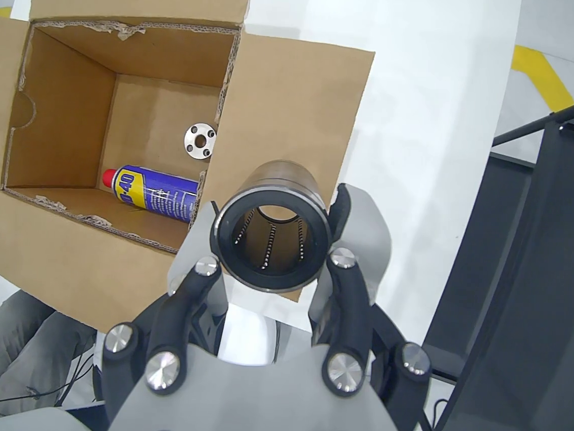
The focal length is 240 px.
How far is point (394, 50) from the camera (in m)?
0.33
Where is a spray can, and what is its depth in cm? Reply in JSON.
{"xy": [170, 196], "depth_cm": 34.6}
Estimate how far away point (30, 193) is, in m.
0.32
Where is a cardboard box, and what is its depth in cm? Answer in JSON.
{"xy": [134, 46], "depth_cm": 30.1}
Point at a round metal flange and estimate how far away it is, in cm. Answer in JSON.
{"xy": [199, 138], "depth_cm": 38.3}
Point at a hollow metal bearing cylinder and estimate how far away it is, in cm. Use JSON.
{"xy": [271, 235], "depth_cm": 13.8}
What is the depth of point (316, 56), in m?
0.20
